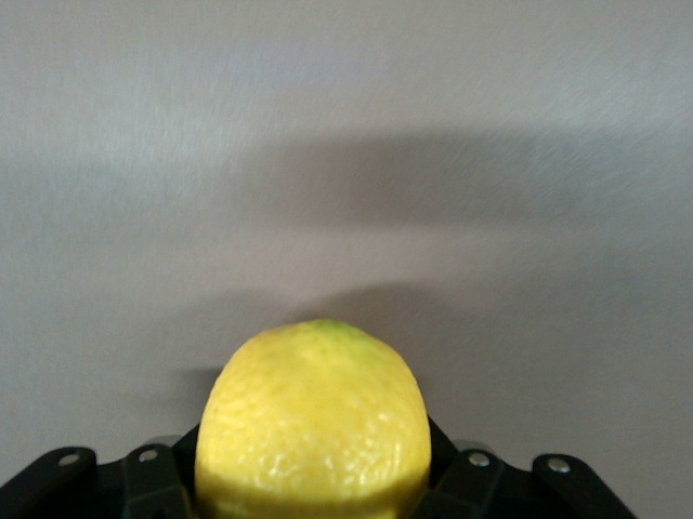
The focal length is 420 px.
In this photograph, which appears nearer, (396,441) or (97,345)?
(396,441)

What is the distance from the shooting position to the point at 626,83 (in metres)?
0.138

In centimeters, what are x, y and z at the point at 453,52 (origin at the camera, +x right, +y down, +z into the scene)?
(3.3, -6.8, 13.4)

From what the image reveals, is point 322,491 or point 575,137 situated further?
point 575,137

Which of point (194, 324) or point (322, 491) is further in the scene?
point (194, 324)

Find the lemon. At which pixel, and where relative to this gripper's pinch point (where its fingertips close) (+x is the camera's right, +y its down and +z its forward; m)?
[312, 417], offset (0.001, -0.024, -0.061)

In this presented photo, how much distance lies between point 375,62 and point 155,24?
7.0cm

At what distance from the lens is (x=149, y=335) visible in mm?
154

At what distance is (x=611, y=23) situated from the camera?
134 mm

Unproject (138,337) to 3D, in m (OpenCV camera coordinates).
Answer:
(-0.078, 0.027, 0.154)

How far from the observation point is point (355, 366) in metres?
0.115

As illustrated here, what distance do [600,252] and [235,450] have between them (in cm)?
13.8

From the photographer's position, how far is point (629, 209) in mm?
148

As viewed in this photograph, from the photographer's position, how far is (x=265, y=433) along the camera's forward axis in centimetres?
10.2

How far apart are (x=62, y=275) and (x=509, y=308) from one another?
162mm

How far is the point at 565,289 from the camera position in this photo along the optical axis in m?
0.154

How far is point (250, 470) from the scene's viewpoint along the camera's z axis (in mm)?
99
